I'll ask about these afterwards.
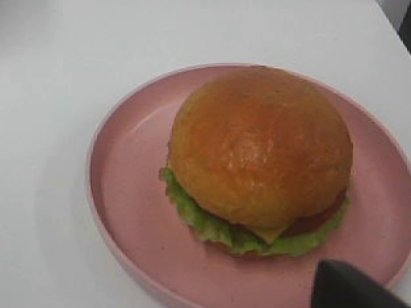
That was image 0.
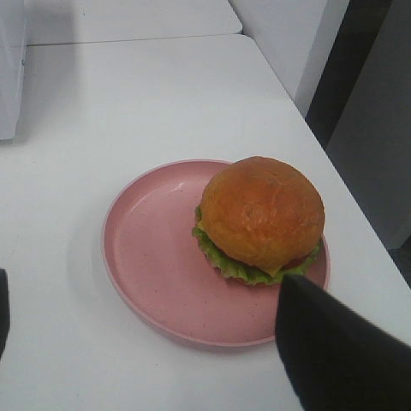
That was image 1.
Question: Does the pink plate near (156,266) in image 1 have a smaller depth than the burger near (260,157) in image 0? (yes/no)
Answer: no

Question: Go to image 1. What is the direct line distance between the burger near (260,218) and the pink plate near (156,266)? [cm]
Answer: around 11.3 cm

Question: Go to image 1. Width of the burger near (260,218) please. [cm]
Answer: around 10.2 cm

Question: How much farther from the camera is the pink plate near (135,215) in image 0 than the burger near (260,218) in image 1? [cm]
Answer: 9.0 cm

